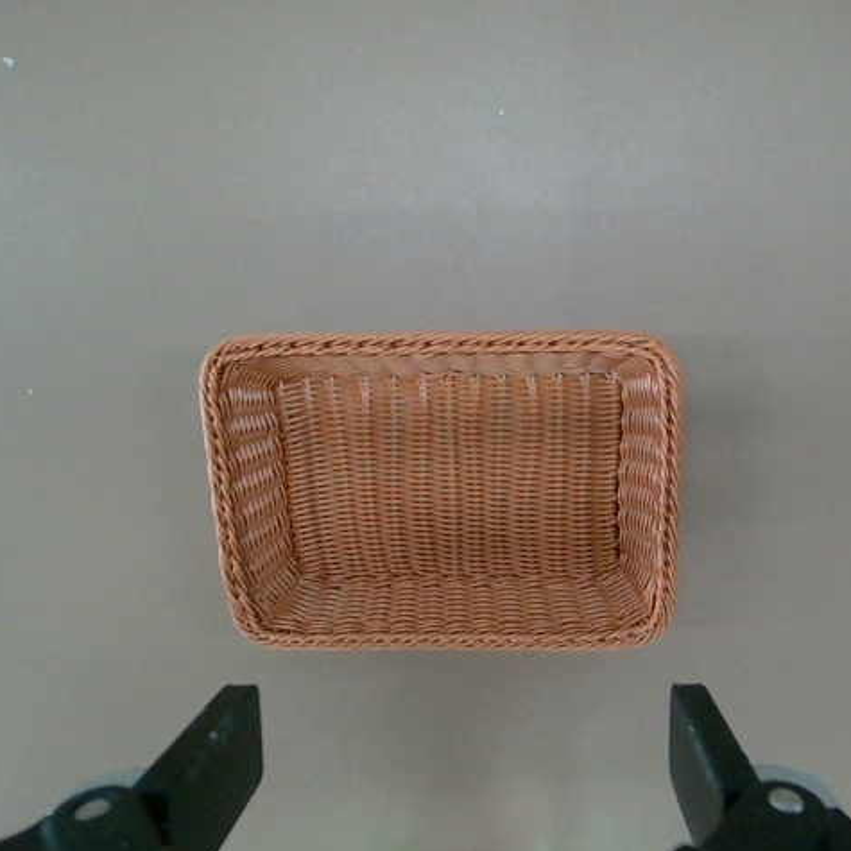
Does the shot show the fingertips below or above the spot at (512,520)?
below

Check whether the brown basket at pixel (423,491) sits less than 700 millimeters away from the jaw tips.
yes

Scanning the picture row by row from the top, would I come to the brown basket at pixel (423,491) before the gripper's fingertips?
yes

